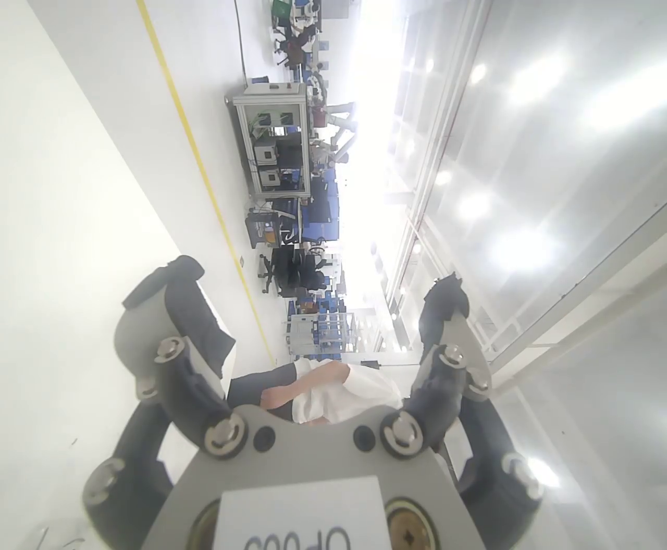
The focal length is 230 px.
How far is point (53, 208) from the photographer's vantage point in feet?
0.973

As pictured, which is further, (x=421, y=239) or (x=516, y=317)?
(x=421, y=239)

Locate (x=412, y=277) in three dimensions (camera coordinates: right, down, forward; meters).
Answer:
(2.878, 0.127, 7.249)

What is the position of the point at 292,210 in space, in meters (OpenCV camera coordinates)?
(-0.430, -0.945, 3.468)

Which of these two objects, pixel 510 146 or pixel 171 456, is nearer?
pixel 171 456

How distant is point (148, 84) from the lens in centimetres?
145.5

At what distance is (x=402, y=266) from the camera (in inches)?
286.03

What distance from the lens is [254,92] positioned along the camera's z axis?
2.763 m

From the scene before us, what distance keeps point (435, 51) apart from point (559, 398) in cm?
707.3

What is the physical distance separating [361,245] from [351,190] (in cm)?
156.7

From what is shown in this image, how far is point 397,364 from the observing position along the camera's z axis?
252.35 inches

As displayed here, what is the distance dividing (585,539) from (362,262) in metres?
5.923

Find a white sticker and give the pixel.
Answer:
[301,512]

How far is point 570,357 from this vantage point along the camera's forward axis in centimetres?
350.1

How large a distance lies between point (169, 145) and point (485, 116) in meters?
5.452

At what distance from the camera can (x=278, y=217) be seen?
334.2cm

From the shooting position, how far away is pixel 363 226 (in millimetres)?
6692

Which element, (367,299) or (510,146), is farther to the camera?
(367,299)
